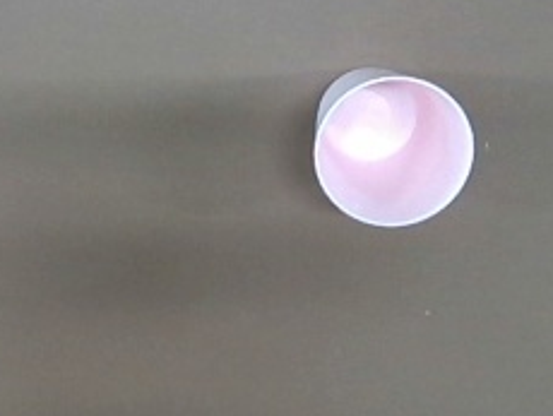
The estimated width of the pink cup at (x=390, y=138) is 0.086 m.
